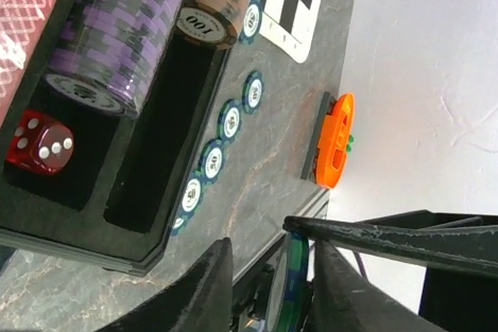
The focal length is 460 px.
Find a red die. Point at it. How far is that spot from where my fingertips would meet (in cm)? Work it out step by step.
Where the fingertips would meet: at (272, 245), depth ≈ 14.9 cm
Red die: at (40, 150), depth ≈ 15.2 cm
Forward = object depth − fingertip depth = 15.2 − 14.9 = 0.3 cm
Right of the fingertips ≈ -7.7 cm
Down from the fingertips ≈ -3.1 cm
Total distance = √(forward² + right² + down²) = √(0.3² + (-7.7)² + (-3.1)²) = 8.3 cm
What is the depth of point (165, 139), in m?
0.234
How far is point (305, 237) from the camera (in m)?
0.143
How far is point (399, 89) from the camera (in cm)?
69.8
